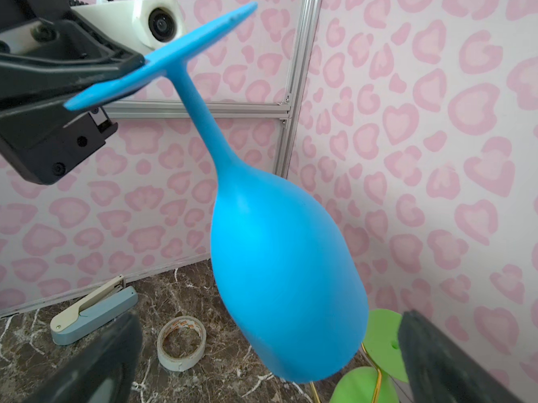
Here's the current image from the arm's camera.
1. How wide should I open the fingers to get around the tape roll located at (183, 321)?
roughly 3.7 inches
